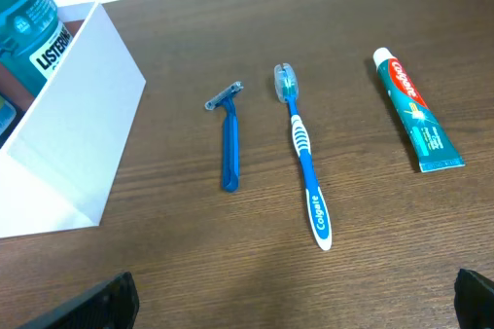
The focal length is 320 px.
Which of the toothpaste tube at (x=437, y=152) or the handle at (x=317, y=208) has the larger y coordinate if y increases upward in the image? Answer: the toothpaste tube
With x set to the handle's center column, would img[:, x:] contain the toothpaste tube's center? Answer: yes
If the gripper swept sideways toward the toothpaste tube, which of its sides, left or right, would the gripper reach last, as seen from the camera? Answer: right
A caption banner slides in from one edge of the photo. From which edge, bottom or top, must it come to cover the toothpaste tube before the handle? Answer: top
